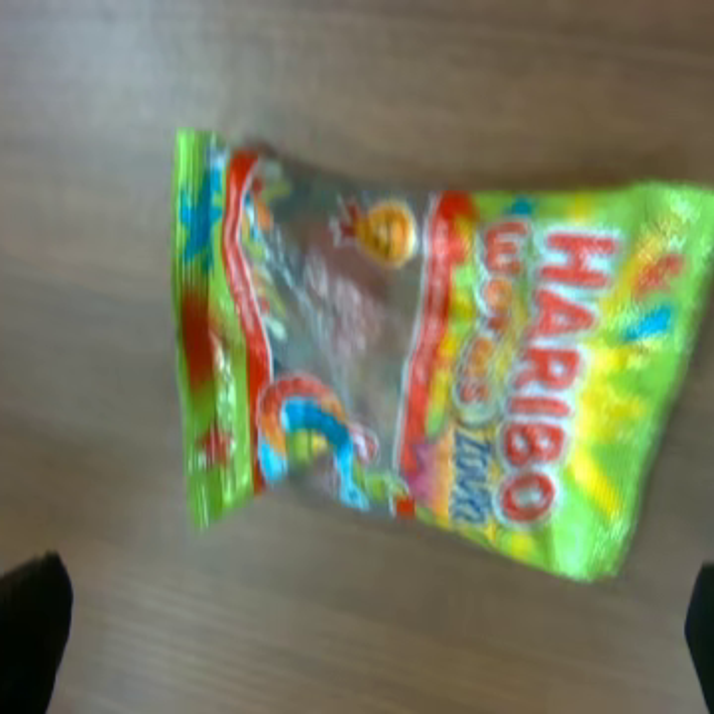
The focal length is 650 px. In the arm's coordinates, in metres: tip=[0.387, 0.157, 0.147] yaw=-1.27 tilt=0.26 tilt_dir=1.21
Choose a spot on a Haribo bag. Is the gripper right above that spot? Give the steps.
Haribo bag: at (435, 336)
Spot straight below the gripper: (465, 341)
Offset right in the image ≈ -0.012 m
Offset up in the image ≈ 0.002 m
Image right, in the arm's axes = (cos(yaw), sin(yaw)) = (cos(-1.27), sin(-1.27)) = (0.296, -0.955)
Image up, in the arm's axes = (-sin(yaw), cos(yaw)) = (0.955, 0.296)
Move = offset right × image right + offset up × image up = -0.012 × (0.296, -0.955) + 0.002 × (0.955, 0.296) = (-0.002, 0.012) m
Target = tip + move = (0.387, 0.157) + (-0.002, 0.012) = (0.385, 0.169) m
Length of the move = √((-0.002)² + 0.012²) = 0.012 m
Lined up (within 0.02 m)? 0.012 < 0.02, so yes
